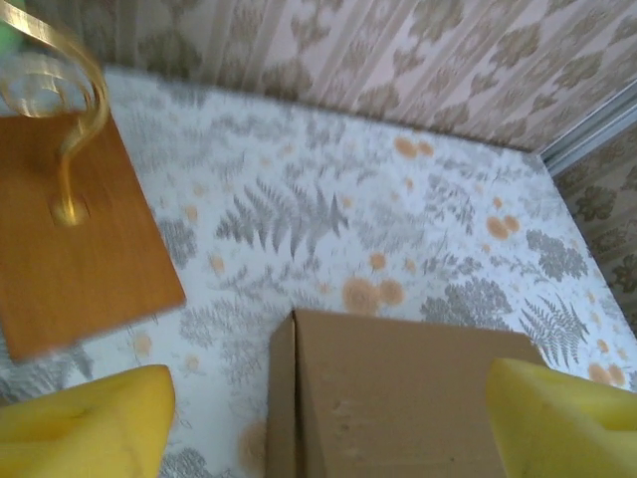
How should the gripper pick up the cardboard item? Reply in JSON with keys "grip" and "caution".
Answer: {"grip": "close on two opposite sides with light, even force", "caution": "don't squeeze hard, cardboard can crush"}
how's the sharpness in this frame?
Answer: Soft, a bit blurry
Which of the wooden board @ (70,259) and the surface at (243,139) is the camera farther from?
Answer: surface at (243,139)
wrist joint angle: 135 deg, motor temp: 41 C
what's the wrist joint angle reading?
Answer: 135 deg
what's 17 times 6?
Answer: 102
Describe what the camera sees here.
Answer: A brown cardboard box sits between two yellow gripper fingers on a surface with a fern and floral print, with a wooden board holding a curled gold-coloured metal piece at the left and patterned wallpaper behind.
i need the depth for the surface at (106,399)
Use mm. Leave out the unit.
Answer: 73
